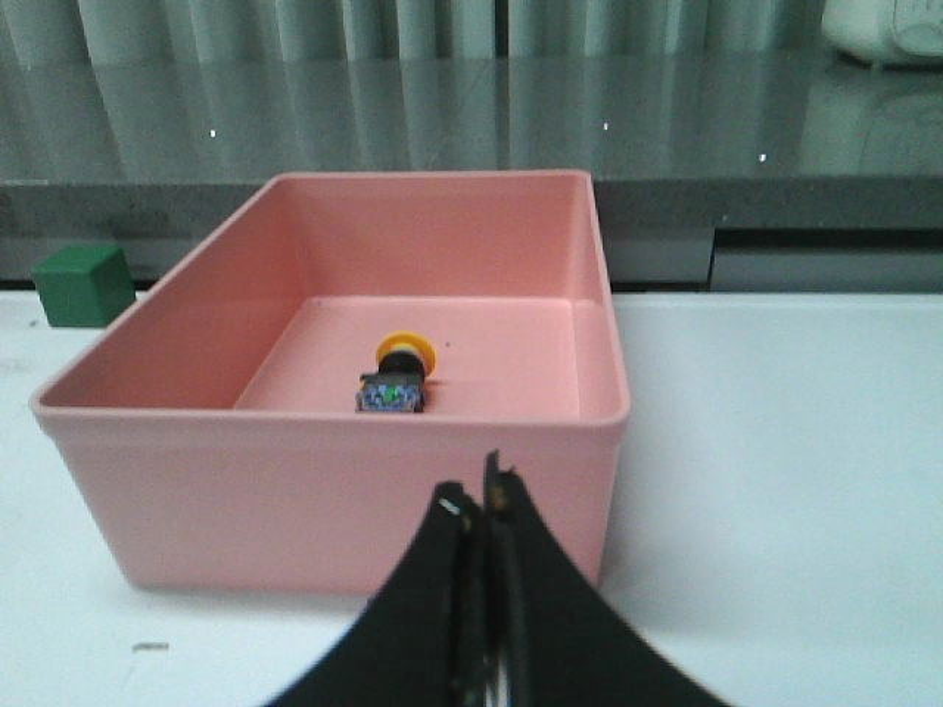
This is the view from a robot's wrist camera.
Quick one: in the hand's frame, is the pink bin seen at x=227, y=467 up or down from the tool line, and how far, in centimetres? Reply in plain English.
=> Go 8.5 centimeters down.
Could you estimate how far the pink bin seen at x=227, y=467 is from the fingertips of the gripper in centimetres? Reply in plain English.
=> That's about 21.1 centimeters.
